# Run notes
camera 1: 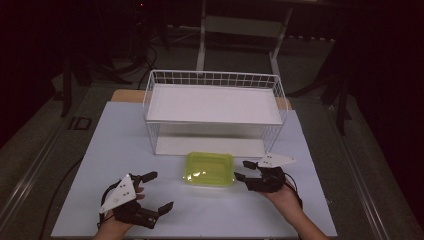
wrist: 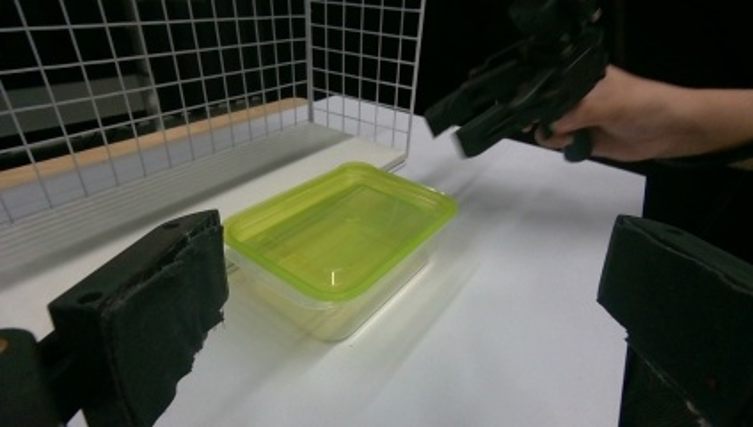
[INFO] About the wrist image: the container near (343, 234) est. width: 14 cm
